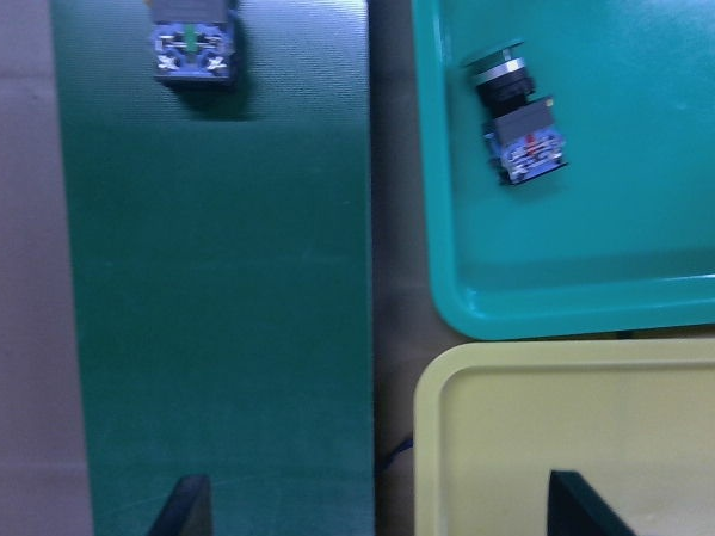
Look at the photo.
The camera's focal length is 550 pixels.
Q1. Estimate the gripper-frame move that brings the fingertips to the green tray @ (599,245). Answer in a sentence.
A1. In the gripper frame, the offset from the fingertips to the green tray @ (599,245) is 152 millimetres right, 67 millimetres up and 191 millimetres forward.

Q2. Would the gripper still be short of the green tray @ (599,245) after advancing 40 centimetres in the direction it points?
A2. No.

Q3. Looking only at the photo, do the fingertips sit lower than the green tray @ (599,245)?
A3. Yes.

